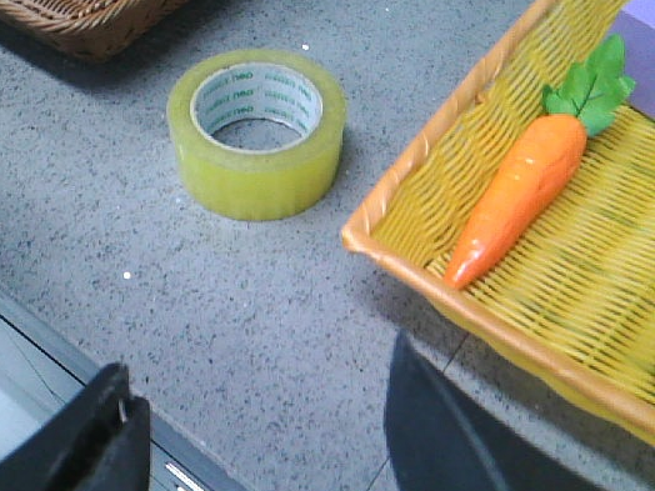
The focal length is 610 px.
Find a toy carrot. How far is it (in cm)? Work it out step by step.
Pixel: (543, 161)
Edge pixels: (513, 145), (565, 184)
Size in pixels = √((565 - 513)² + (184 - 145)²) = 65 px
True size ≈ 3.7 cm
Distance = focal length × true size / size in pixels = 610 × 3.7 / 65 = 34.7 cm
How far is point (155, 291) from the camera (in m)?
0.358
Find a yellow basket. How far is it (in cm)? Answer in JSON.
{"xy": [564, 306], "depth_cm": 34.2}
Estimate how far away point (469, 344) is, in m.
0.337
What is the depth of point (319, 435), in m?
0.309
